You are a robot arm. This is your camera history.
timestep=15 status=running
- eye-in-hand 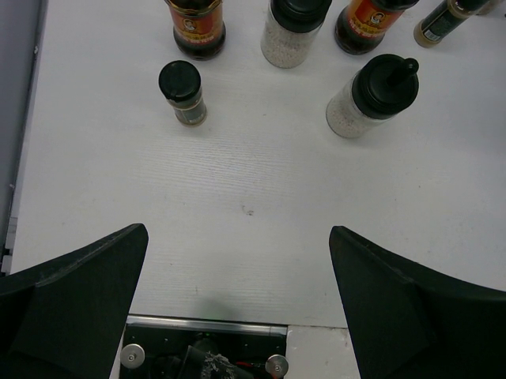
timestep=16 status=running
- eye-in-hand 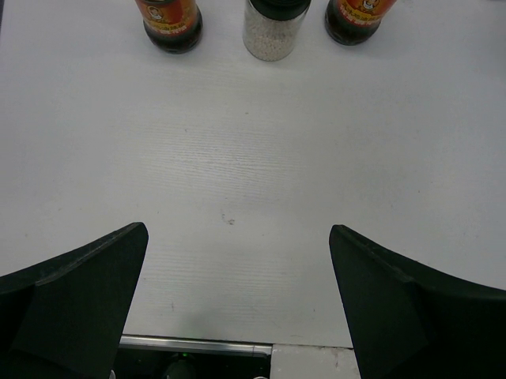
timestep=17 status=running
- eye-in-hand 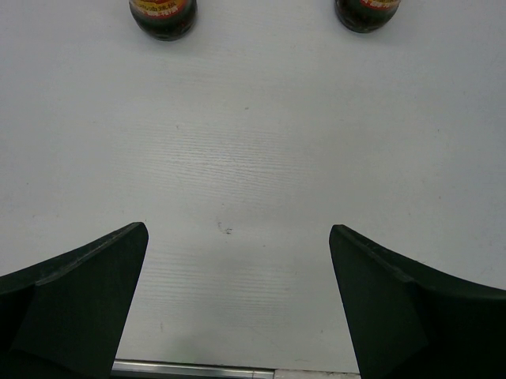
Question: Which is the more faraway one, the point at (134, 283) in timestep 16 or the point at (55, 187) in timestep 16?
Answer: the point at (55, 187) in timestep 16

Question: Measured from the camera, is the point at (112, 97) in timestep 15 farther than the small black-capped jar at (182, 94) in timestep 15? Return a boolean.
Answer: true

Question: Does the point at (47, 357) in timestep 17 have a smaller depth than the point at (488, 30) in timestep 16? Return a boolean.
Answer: true

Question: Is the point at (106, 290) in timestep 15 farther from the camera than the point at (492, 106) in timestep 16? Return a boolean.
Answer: false

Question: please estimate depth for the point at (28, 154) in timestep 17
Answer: 30.7 centimeters

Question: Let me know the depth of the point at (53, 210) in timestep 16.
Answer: 34.7 centimeters

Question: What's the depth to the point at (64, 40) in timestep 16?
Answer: 35.5 centimeters

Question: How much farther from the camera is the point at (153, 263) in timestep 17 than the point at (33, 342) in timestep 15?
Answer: 24.0 centimeters

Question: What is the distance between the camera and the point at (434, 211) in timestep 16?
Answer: 37.3 centimeters

